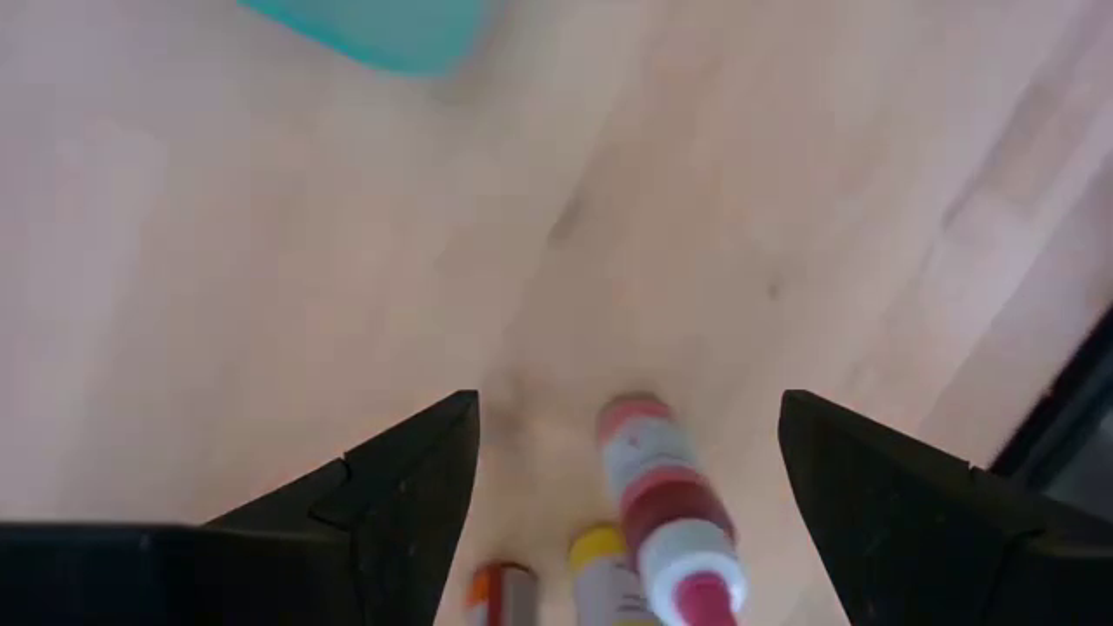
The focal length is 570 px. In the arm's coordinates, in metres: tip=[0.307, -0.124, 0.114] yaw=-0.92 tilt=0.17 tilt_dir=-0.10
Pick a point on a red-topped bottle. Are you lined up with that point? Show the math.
Red-topped bottle: at (670, 532)
Where the gripper would land: (551, 298)
Error right in the picture ~ 0.026 m
Error up in the picture ~ -0.054 m
Picture right, in the arm's axes = (cos(yaw), sin(yaw)) = (cos(-0.92), sin(-0.92)) = (0.606, -0.796)
Picture up, in the arm's axes = (-sin(yaw), cos(yaw)) = (0.796, 0.606)
Move = error right * picture right + error up * picture up = 0.026 * (0.606, -0.796) + (-0.054) * (0.796, 0.606) = (-0.027, -0.053) m
New position = tip + move = (0.307, -0.124) + (-0.027, -0.053) = (0.280, -0.177) m
Length of the move = sqrt((-0.027)**2 + (-0.053)**2) = 0.059 m
Lined up (within 0.02 m)? 0.059 >= 0.02, so no
